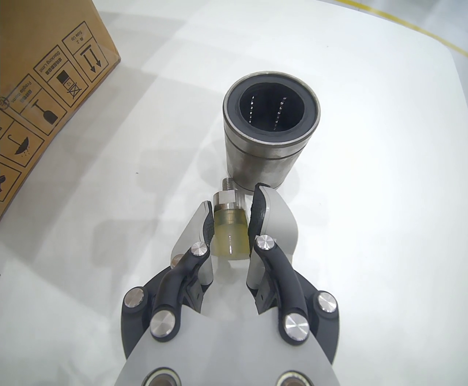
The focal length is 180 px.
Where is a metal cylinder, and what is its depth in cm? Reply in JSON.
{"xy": [270, 112], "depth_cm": 12.1}
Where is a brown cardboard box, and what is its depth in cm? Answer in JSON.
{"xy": [57, 48], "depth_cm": 14.0}
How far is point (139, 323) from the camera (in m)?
0.065
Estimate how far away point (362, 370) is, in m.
0.113
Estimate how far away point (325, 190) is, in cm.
15.2
